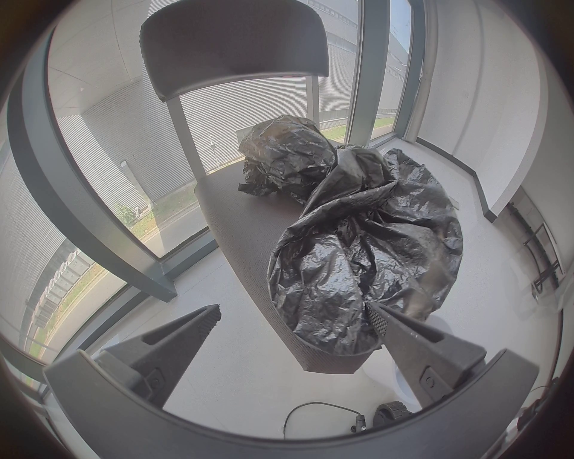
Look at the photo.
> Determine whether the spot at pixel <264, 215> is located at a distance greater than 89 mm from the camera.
yes
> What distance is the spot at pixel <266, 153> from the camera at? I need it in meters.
0.17
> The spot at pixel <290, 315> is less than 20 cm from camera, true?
yes
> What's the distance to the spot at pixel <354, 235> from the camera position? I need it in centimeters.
15
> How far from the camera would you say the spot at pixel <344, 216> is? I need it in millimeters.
149
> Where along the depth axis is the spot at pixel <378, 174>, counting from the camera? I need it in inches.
6
